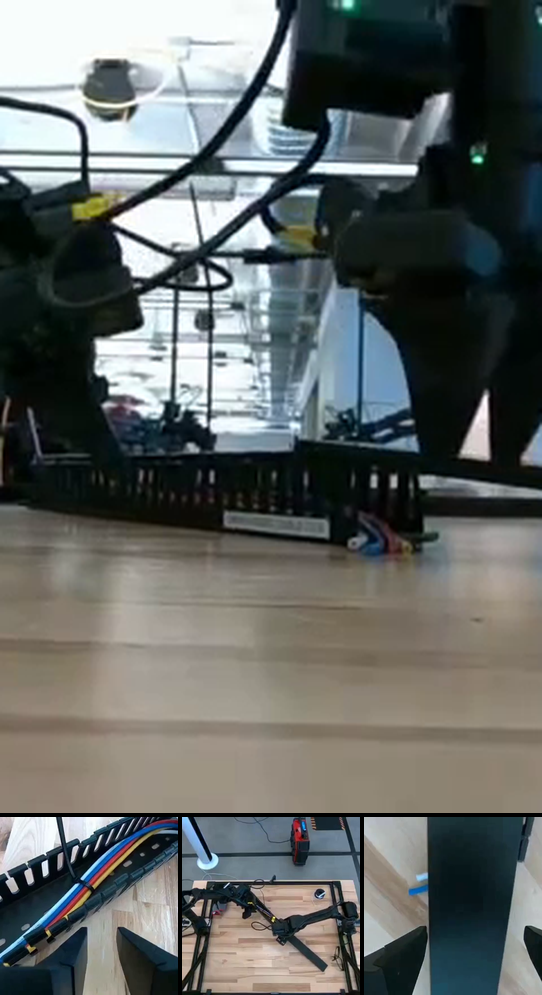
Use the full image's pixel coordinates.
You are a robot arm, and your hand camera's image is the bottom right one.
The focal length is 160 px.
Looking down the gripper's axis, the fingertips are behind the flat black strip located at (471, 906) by 0.032 m.
